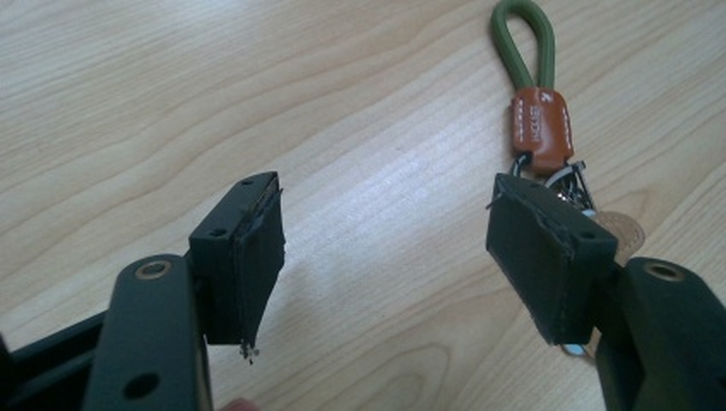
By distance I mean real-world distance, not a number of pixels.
How far is it from pixel x=240, y=293 over to pixel x=593, y=131? 0.174 metres
What's the as-the-crow-flies distance from pixel x=40, y=220 to pixel x=374, y=363? 0.133 metres
What's nearer the camera in this picture, pixel x=374, y=363 or pixel x=612, y=115? Pixel x=374, y=363
What's the depth to pixel x=351, y=252? 0.142 metres
Range to pixel x=240, y=293? 0.076 metres
What's the range from the camera to pixel x=23, y=326? 0.123 metres
Depth reading at pixel x=593, y=131? 0.174 metres
For this image, is pixel x=40, y=220 less than 0.2 metres away from the camera? Answer yes or no. Yes
